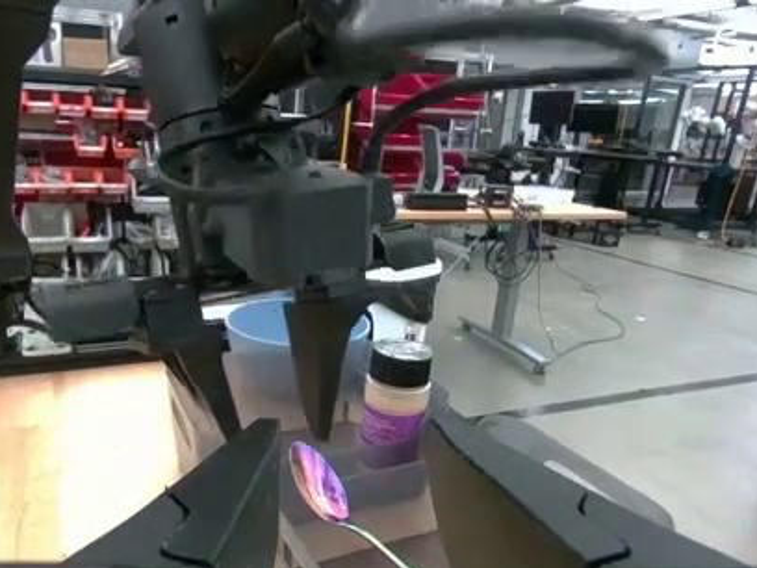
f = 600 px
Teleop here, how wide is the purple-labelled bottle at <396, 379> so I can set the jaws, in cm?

4.4

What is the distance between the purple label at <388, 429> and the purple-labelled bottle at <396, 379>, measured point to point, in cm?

3.9

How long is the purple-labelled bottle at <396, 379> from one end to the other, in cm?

9.3

